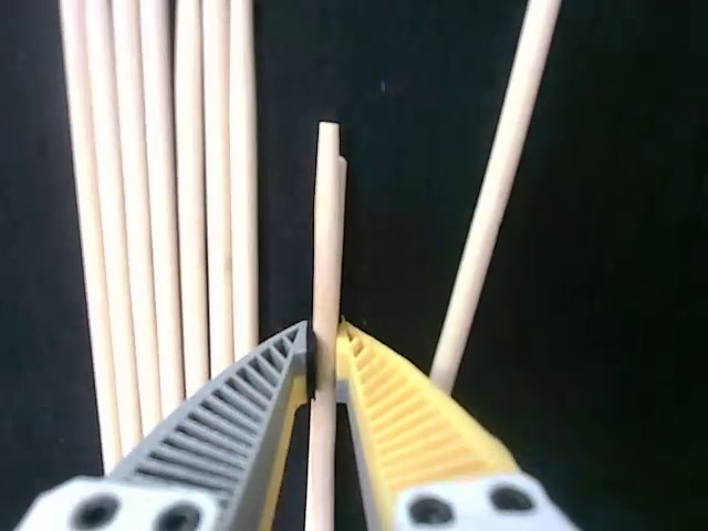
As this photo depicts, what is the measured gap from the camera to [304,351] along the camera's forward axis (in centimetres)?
12.0

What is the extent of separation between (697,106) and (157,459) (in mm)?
126

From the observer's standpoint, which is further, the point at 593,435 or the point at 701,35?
the point at 593,435

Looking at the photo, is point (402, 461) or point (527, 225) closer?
point (402, 461)

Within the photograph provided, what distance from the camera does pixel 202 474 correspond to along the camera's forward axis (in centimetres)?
8.2

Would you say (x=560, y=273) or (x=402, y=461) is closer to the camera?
(x=402, y=461)

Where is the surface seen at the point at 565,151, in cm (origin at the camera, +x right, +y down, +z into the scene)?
(5.2, -2.5, 11.6)

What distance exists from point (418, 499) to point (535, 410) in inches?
3.17

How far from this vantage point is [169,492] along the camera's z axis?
7.3 centimetres

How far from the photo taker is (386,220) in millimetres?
135

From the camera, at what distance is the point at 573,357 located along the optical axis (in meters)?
0.136

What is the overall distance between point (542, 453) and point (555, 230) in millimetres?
67

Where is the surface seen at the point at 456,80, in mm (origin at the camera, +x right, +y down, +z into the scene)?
(27, -42, 119)

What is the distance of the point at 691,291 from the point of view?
121mm

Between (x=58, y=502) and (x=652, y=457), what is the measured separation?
146mm

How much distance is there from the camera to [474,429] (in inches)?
3.66

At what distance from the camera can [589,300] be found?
0.128 metres

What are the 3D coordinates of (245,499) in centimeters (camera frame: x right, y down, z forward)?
(-1.5, 3.7, 7.9)

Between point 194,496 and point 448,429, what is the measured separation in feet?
0.152

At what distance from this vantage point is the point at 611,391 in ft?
0.448
